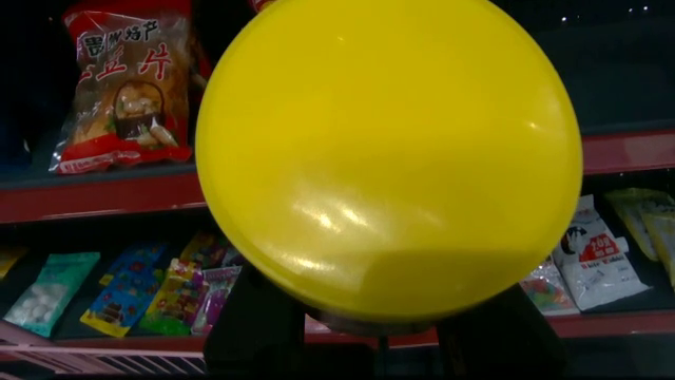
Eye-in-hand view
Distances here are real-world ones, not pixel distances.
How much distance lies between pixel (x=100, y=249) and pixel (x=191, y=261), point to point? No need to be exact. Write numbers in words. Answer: twenty-nine centimetres
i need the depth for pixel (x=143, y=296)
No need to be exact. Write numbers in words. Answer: seventy-five centimetres
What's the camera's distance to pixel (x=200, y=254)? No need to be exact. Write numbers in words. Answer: eighty centimetres
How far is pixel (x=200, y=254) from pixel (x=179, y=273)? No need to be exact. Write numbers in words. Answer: six centimetres
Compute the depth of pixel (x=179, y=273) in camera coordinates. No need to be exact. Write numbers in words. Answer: seventy-six centimetres
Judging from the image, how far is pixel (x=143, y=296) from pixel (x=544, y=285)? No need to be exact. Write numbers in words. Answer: eighty-two centimetres
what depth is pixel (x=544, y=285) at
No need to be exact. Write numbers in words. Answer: sixty-five centimetres
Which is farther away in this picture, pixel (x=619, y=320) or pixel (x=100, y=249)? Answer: pixel (x=100, y=249)
